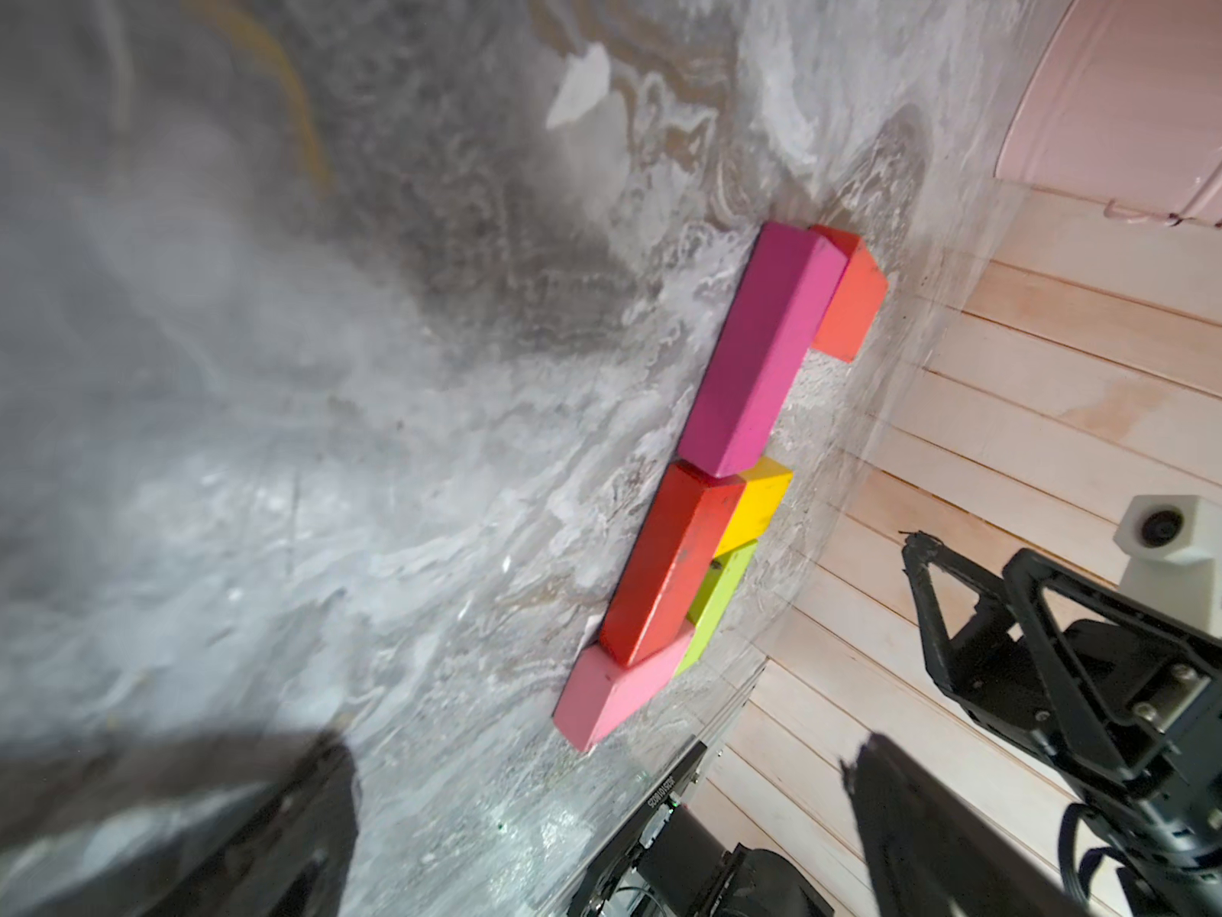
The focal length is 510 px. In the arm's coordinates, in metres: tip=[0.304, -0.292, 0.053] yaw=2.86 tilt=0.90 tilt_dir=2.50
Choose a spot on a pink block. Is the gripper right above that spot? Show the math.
Pink block: at (796, 269)
Where the gripper would land: (479, 636)
Error right in the picture ≈ 0.094 m
Error up in the picture ≈ 0.051 m
Picture right, in the arm's axes = (cos(yaw), sin(yaw)) = (cos(2.86), sin(2.86)) = (-0.961, 0.278)
Picture up, in the arm's axes = (-sin(yaw), cos(yaw)) = (-0.278, -0.961)
Move = error right × picture right + error up × picture up = 0.094 × (-0.961, 0.278) + 0.051 × (-0.278, -0.961) = (-0.105, -0.023) m
New position = tip + move = (0.304, -0.292) + (-0.105, -0.023) = (0.199, -0.315) m
Distance to move = √((-0.105)² + (-0.023)²) = 0.107 m
Lined up (within 0.02 m)? 0.107 ≥ 0.02, so no
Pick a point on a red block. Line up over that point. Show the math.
Red block: at (689, 517)
Where the gripper would land: (479, 636)
Error right in the picture ≈ 0.061 m
Error up in the picture ≈ -0.005 m (measured in the arm's xy plane; from this camera angle, the point appears above the landing spot)
Picture right, in the arm's axes = (cos(yaw), sin(yaw)) = (cos(2.86), sin(2.86)) = (-0.961, 0.278)
Picture up, in the arm's axes = (-sin(yaw), cos(yaw)) = (-0.278, -0.961)
Move = error right × picture right + error up × picture up = 0.061 × (-0.961, 0.278) + (-0.005) × (-0.278, -0.961) = (-0.057, 0.022) m
New position = tip + move = (0.304, -0.292) + (-0.057, 0.022) = (0.247, -0.270) m
Distance to move = √((-0.057)² + 0.022²) = 0.061 m
Lined up already (within 0.02 m)? 0.061 ≥ 0.02, so no
